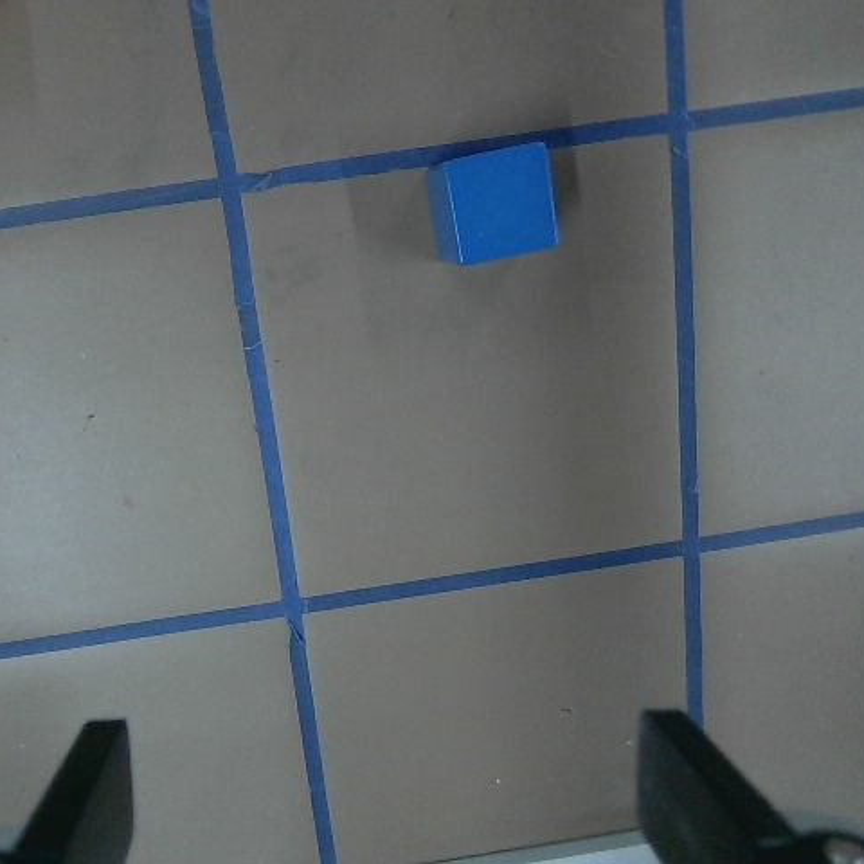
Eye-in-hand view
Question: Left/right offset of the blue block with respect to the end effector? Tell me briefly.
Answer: Best guess: 0.068 m right.

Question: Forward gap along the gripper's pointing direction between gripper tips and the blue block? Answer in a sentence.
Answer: It's 0.256 m.

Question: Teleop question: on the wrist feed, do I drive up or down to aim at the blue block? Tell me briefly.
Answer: Needs to go up.

